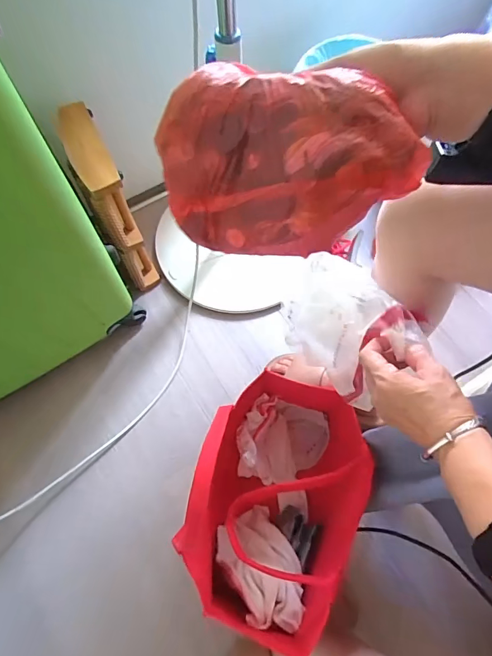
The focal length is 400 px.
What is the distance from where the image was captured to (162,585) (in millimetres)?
707

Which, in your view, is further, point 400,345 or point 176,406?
point 176,406

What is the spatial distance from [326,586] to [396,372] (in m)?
0.290

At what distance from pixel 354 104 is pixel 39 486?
29.84 inches

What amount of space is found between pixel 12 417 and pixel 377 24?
133.4 centimetres

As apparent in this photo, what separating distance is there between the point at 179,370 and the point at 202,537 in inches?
14.79

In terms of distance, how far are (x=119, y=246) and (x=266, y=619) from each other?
632 mm

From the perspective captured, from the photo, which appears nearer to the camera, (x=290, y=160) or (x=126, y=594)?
(x=290, y=160)

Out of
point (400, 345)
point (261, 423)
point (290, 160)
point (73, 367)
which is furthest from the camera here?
point (73, 367)

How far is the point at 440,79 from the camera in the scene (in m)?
0.259

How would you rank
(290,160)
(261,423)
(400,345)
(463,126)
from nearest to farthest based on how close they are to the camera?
(290,160) → (463,126) → (400,345) → (261,423)

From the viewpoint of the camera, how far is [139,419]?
75.5cm

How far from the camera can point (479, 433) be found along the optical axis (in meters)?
0.330

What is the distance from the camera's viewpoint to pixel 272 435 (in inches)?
28.75

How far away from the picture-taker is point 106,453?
2.404 ft

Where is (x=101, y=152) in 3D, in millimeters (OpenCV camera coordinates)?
(-230, -279, 632)

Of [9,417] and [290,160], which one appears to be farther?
[9,417]

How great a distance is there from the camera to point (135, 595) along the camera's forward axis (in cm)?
70.0

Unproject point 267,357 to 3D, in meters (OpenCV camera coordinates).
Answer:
(0.044, 0.062, 0.826)

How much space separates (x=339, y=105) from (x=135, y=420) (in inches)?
26.25

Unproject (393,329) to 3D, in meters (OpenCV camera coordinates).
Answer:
(0.150, 0.002, 0.403)

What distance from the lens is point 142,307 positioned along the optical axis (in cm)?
86.7

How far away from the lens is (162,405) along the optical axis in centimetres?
76.6
